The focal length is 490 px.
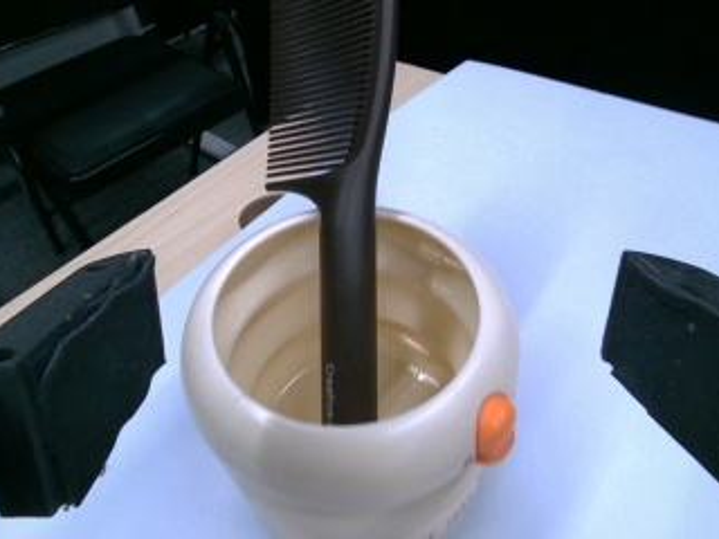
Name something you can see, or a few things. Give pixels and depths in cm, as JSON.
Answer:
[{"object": "comb", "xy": [338, 169], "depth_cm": 14.1}, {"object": "pot", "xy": [349, 459], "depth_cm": 11.8}]

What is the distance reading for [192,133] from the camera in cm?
90.8

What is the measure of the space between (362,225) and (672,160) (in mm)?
305

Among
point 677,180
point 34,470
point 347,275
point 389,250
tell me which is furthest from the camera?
point 677,180

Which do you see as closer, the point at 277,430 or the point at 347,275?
the point at 277,430

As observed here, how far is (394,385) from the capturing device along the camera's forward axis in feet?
0.705

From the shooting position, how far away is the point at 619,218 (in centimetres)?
30.7

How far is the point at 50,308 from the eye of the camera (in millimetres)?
73

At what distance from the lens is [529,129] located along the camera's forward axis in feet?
1.240

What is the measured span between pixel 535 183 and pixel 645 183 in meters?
0.072

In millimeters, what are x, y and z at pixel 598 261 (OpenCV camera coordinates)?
(138, -4, 283)

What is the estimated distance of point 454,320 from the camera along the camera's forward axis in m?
0.178

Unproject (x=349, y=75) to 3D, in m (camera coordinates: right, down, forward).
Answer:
(-0.003, -0.056, 0.141)

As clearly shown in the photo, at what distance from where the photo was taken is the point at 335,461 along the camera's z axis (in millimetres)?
118

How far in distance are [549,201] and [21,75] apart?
1.274 meters

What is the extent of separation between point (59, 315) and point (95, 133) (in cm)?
89.5

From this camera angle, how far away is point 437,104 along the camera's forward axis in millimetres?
409

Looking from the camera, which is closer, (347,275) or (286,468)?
(286,468)
